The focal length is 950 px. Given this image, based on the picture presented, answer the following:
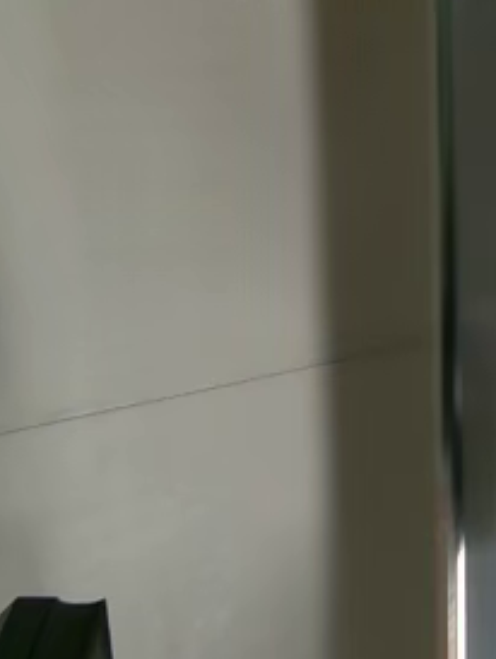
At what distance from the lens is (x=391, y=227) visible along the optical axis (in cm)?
13.8

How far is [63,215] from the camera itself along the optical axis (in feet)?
0.41

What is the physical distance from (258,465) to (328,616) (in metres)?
0.03

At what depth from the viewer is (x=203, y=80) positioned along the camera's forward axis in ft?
0.40

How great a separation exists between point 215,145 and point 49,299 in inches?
1.17

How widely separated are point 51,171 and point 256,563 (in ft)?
0.22

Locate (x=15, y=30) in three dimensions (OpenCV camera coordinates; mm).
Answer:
(-29, -37, 115)

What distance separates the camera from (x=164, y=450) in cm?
14.1

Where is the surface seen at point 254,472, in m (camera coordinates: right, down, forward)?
(0.001, 0.021, 0.147)

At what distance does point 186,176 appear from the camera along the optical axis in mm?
127

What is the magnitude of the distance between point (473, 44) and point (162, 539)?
83 mm

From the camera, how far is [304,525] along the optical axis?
0.500 ft

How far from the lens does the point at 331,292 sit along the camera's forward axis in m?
0.14

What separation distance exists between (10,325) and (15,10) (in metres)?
0.04

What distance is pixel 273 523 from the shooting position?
0.15 meters

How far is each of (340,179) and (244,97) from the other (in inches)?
0.73

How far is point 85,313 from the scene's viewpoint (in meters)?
0.13

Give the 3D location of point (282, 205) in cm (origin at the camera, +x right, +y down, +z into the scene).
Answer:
(0.5, -1.7, 13.2)
